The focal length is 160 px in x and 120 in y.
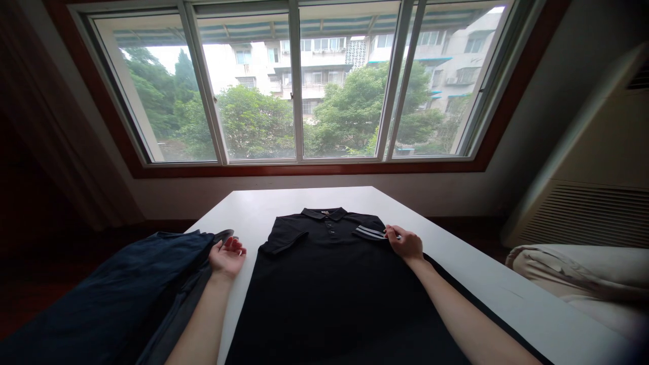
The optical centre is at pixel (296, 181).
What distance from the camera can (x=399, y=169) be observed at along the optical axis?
153.8cm

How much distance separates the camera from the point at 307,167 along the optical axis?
152.5 centimetres

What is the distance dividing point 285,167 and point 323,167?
0.365 meters

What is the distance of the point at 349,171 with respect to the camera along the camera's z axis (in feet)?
5.161

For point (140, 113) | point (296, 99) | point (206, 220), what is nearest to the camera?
point (206, 220)

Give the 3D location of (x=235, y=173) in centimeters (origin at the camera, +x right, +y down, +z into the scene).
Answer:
(-62.6, -10.8, 163.2)

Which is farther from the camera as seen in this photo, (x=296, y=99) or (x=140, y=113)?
(x=140, y=113)

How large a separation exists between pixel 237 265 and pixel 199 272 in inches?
3.55

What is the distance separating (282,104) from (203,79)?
702.9 cm

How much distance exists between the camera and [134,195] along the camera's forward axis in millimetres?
1833

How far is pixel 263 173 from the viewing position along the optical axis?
1642 mm

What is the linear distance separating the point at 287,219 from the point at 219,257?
291mm

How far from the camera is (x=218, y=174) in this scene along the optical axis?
1.628m

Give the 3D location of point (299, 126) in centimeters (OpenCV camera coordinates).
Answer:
(2.5, -59.4, 128.4)

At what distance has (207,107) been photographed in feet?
4.144

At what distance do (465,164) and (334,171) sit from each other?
49.34 inches

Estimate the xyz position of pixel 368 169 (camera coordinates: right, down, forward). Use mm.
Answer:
(704, -151, 1535)

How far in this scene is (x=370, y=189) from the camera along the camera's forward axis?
3.162 feet

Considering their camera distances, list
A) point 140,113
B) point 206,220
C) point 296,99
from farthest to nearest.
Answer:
point 140,113, point 296,99, point 206,220

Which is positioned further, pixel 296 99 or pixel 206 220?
pixel 296 99

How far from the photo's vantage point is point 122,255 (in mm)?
424

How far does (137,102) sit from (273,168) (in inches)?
56.66
